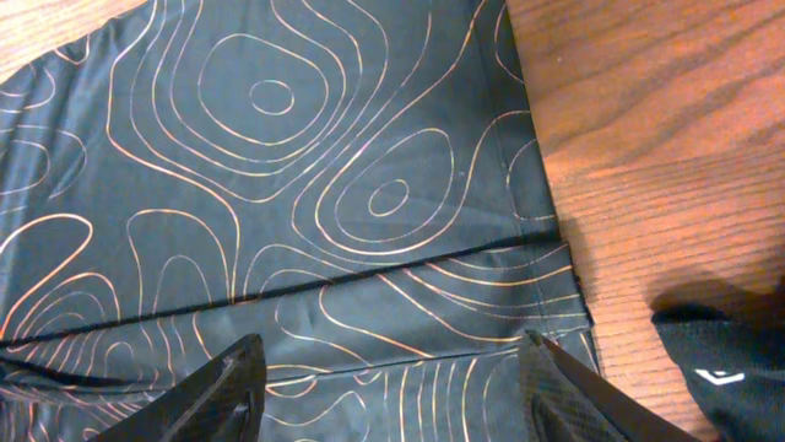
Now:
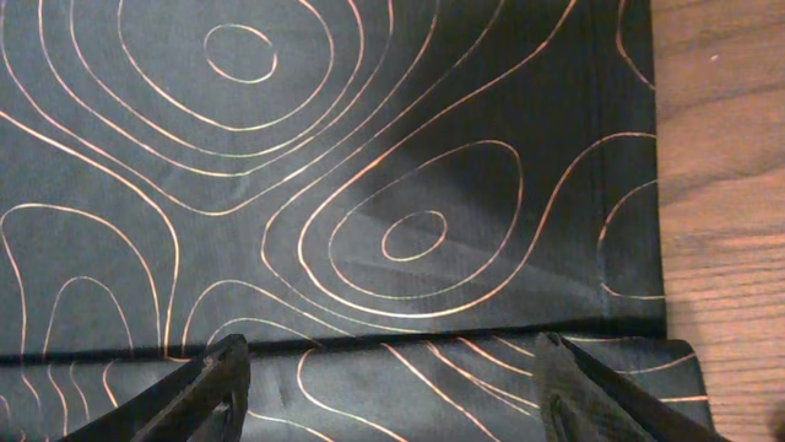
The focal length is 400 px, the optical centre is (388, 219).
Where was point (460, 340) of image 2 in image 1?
[426, 265]
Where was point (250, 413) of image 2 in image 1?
[290, 336]
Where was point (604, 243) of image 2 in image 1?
[510, 186]
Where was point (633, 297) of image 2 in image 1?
[535, 219]
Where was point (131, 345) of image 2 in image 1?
[210, 299]
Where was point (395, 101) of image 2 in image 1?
[367, 113]
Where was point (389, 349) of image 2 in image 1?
[380, 277]
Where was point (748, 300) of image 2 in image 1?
[613, 212]
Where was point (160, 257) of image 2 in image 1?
[227, 235]
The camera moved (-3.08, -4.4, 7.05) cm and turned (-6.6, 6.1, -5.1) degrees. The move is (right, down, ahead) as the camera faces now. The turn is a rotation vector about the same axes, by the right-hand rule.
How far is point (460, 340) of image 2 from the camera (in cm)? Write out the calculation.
Match in image 1: (426, 265)
Lens distortion: small
Corrected for the turn = (426, 265) rotated by (6.6, -6.1, 5.1) degrees = (381, 220)
Parallax in y = 220 − 340 = -120 px
Pixels from centre = 220 − 219 = 1 px
Depth = (focal length × move down − pixels from centre × move ahead) ÷ parallax = (400 × (-4.4) − 1 × 7.05) ÷ (-120) = (-1760 − 7.05) ÷ (-120) = -1767.05 ÷ (-120) = 14.7 cm
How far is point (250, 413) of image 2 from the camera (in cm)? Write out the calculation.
Match in image 1: (290, 336)
Lens distortion: small
Corrected for the turn = (290, 336) rotated by (6.6, -6.1, 5.1) degrees = (238, 279)
Parallax in y = 279 − 413 = -134 px
Pixels from centre = 279 − 219 = 60 px
Depth = (focal length × move down − pixels from centre × move ahead) ÷ parallax = (400 × (-4.4) − 60 × 7.05) ÷ (-134) = (-1760 − 423) ÷ (-134) = -2183 ÷ (-134) = 16.3 cm
